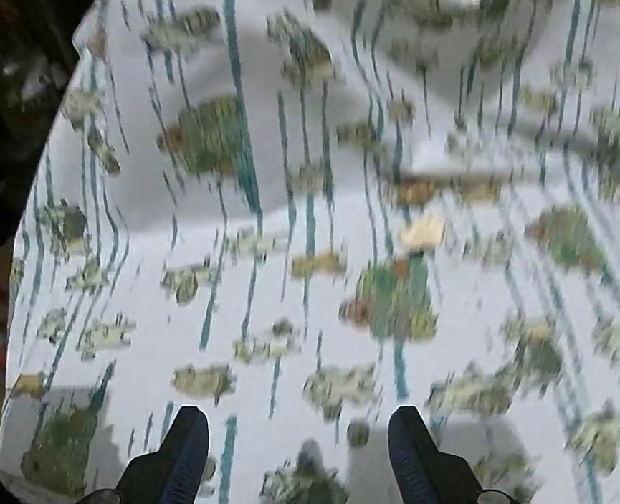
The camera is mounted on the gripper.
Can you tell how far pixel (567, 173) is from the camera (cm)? 35 cm.
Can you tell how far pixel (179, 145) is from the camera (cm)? 32 cm.
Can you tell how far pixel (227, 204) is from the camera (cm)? 37 cm.
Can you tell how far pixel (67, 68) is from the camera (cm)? 50 cm.
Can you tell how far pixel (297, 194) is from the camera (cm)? 38 cm.
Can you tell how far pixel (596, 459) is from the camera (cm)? 20 cm.
